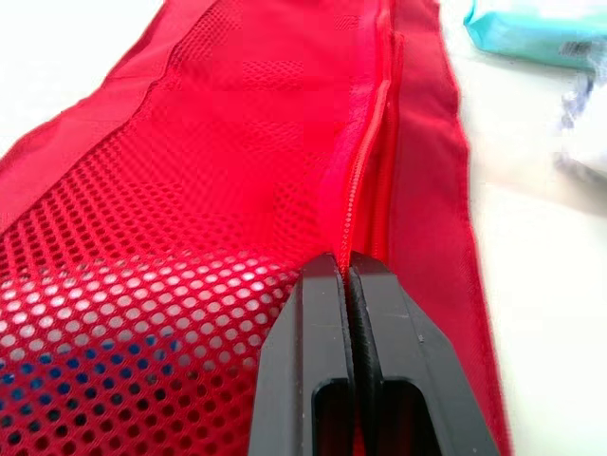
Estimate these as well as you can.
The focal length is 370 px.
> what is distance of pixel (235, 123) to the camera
Around 0.147 m.
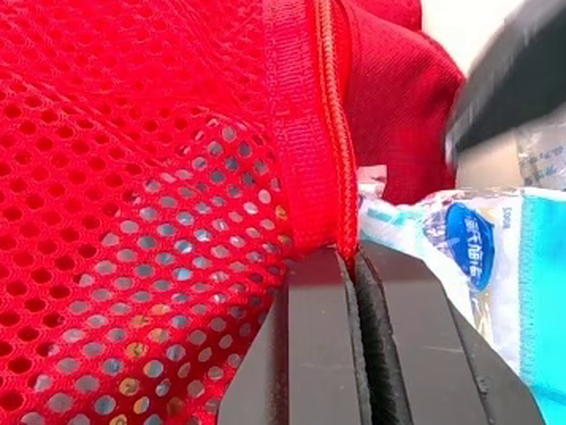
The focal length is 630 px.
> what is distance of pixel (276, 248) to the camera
Around 0.107 m.
